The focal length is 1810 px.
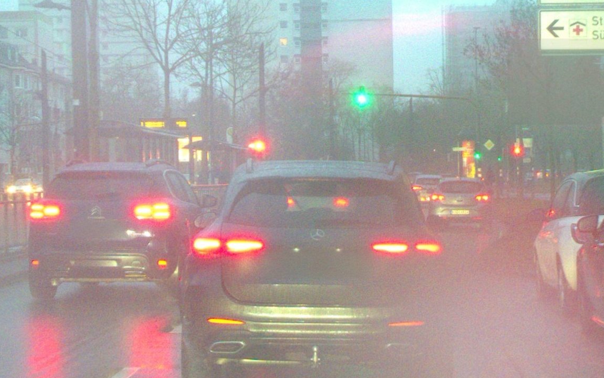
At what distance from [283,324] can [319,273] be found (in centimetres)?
40

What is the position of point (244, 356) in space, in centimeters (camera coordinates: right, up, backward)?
(-36, -104, -1131)

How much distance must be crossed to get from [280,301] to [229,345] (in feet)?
1.39

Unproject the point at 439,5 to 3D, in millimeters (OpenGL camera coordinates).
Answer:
(2161, 2871, -28440)

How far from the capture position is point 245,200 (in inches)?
454

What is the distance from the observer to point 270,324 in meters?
11.3

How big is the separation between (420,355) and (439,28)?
690 inches

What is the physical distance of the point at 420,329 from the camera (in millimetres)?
11301

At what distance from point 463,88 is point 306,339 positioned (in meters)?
17.5

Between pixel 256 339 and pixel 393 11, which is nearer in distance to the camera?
pixel 256 339

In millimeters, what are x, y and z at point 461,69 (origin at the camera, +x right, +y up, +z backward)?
(2513, 1865, -28473)

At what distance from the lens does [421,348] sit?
11291 mm

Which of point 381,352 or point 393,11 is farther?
point 393,11

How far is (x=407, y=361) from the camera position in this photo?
1127 cm

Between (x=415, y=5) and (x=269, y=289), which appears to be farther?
(x=415, y=5)

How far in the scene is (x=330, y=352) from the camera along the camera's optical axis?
11.3 metres

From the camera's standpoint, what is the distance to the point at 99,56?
36.8 metres

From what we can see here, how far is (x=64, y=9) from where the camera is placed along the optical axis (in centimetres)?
3679

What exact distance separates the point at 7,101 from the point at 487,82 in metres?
8.20

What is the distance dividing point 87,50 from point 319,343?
26.2 m

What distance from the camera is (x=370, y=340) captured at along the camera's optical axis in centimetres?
1130
